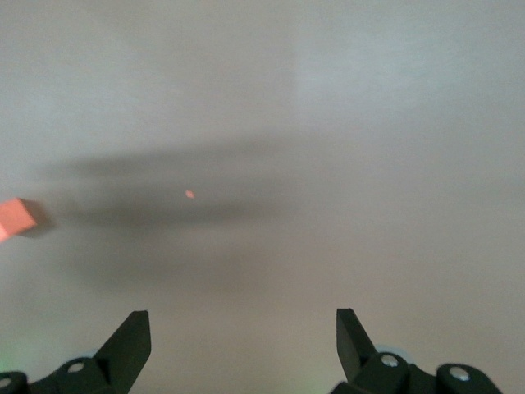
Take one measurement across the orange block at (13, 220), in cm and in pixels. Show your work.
True size ≈ 6.4 cm
Edge pixels: (5, 202), (19, 233)
Apparent size = √((19 − 5)² + (233 − 202)²) = 34 px
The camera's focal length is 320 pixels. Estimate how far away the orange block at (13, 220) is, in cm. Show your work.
Depth = focal length × true size / apparent size = 320 × 6.4 / 34 = 60.2 cm
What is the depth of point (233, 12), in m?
0.473
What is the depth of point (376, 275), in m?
0.557
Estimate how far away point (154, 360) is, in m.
0.685
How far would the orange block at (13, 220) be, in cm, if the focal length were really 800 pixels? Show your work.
Depth = focal length × true size / apparent size = 800 × 6.4 / 34 = 150.6 cm
